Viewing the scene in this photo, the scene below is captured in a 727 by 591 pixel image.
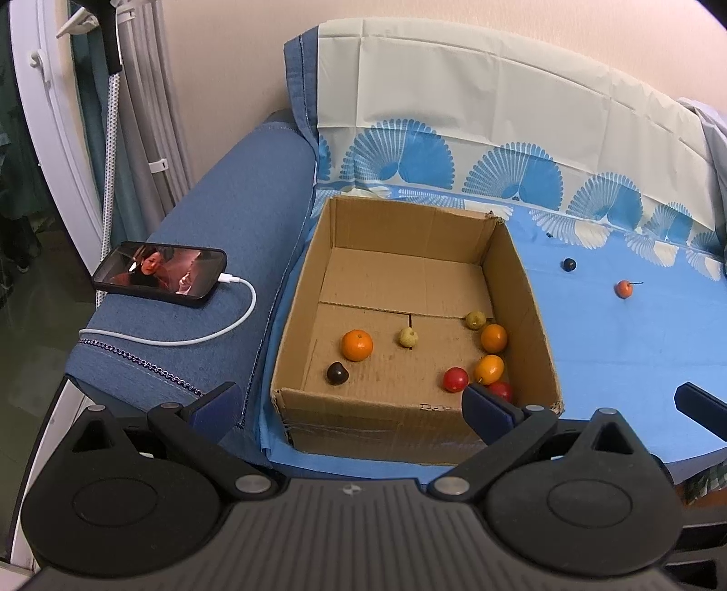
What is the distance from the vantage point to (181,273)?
31.7 cm

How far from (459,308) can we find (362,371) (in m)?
0.180

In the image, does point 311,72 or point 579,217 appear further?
point 579,217

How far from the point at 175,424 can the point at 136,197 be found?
2.845ft

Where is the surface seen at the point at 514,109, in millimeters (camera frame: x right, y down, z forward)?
(355, -435, 602)

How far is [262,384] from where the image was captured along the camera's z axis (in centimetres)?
39.2

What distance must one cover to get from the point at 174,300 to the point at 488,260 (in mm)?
464

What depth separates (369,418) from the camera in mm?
288

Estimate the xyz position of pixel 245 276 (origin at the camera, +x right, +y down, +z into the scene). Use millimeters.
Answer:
(-127, -32, 375)

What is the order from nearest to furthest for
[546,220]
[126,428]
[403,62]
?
[126,428], [403,62], [546,220]

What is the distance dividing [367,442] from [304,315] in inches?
6.41

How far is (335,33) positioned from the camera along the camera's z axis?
547mm

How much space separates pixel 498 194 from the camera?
72.5 centimetres

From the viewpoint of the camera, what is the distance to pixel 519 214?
68.0cm

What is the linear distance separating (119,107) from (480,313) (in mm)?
845

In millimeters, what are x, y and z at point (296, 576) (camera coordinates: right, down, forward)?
(-9, 40, 37)

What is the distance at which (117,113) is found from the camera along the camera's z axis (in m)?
0.538

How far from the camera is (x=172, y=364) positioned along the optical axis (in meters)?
0.269

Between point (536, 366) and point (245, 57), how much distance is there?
3.188 feet

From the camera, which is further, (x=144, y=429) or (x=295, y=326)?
(x=295, y=326)

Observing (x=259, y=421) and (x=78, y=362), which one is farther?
(x=259, y=421)

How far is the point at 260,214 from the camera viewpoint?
453 millimetres

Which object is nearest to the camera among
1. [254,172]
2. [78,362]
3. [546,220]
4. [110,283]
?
[78,362]
